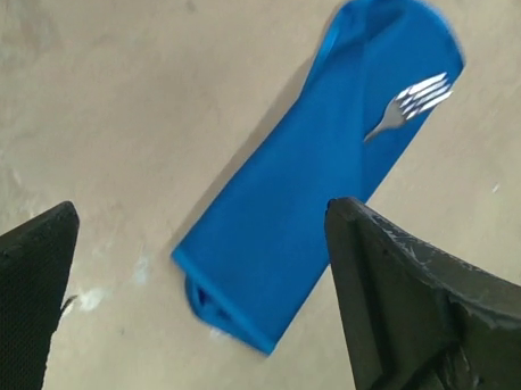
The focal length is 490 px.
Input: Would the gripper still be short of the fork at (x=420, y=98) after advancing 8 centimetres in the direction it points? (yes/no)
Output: yes
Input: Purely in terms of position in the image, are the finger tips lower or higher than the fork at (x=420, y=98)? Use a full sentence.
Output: In the image, the finger tips appear lower than the fork at (x=420, y=98).
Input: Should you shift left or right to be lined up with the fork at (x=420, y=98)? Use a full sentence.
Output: In this image, the fork at (x=420, y=98) sits on the gripper's right.
